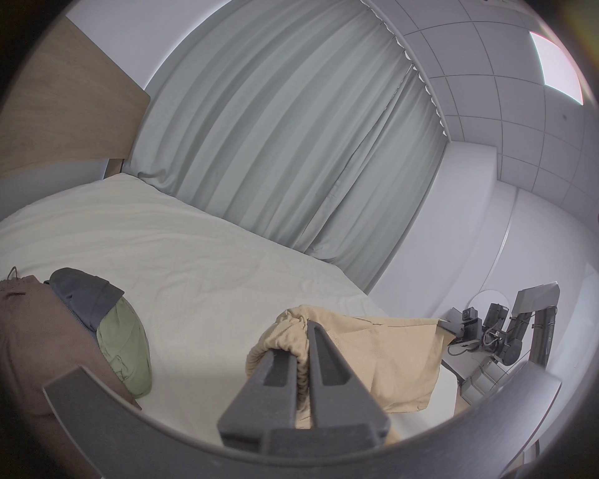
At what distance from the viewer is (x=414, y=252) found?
1811 mm

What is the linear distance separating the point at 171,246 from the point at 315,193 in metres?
1.081

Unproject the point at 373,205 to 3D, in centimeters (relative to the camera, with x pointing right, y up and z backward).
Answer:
(73.7, 34.8, -151.4)

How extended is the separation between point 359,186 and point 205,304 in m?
1.437

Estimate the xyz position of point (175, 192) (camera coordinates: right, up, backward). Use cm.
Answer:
(-78.4, 30.0, -84.7)

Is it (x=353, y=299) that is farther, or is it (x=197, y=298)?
(x=353, y=299)

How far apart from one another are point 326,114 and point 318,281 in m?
1.190

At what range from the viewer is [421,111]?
1.271 metres

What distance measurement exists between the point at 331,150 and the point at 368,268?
142.4cm

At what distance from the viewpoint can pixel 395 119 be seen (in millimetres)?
1205

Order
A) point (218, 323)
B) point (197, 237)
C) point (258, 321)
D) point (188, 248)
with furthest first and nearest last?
point (197, 237), point (188, 248), point (258, 321), point (218, 323)

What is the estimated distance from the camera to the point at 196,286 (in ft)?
1.265

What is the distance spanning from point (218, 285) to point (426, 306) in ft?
7.444

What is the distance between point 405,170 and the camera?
1513 mm

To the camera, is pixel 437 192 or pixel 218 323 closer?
pixel 218 323

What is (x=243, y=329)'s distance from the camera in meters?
0.355

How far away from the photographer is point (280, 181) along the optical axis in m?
1.125

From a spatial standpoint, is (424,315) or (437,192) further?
(437,192)

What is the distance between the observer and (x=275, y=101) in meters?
0.829

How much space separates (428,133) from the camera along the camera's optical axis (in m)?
1.452

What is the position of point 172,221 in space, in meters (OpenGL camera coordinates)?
(-0.550, 0.078, -0.590)

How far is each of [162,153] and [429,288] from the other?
9.165 feet

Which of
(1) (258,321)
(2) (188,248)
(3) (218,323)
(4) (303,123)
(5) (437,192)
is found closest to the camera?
(3) (218,323)
